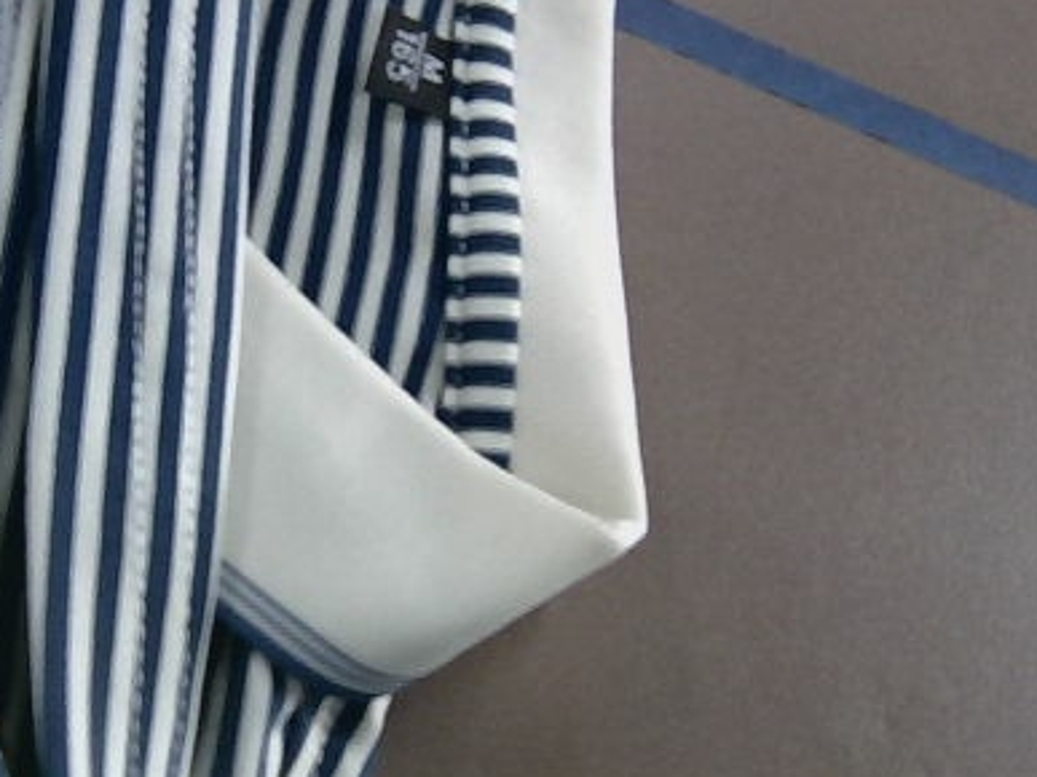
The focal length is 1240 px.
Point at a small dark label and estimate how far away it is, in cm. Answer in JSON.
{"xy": [411, 60], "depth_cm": 18.8}
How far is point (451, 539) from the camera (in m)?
0.168
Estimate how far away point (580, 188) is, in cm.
19.3
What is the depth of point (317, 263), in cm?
17.9
